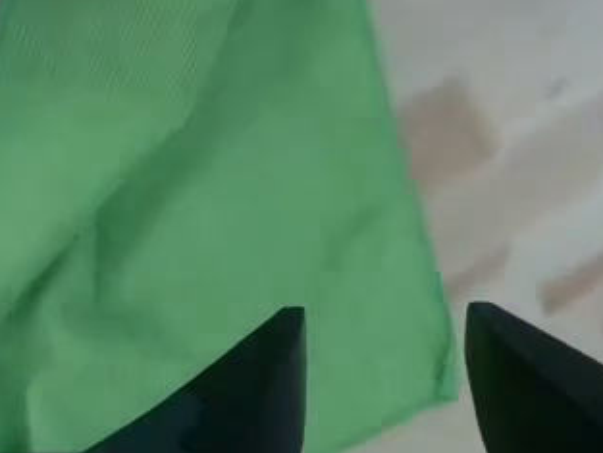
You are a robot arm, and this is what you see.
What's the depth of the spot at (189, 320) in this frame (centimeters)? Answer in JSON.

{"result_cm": 28.4}

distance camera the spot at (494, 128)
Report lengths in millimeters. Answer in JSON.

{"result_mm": 328}

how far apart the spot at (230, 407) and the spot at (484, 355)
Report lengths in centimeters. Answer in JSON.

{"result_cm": 4.3}

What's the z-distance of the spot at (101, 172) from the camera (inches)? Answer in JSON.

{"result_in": 10.8}

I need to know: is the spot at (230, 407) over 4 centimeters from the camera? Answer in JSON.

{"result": true}

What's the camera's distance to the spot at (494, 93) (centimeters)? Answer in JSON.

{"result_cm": 33.1}

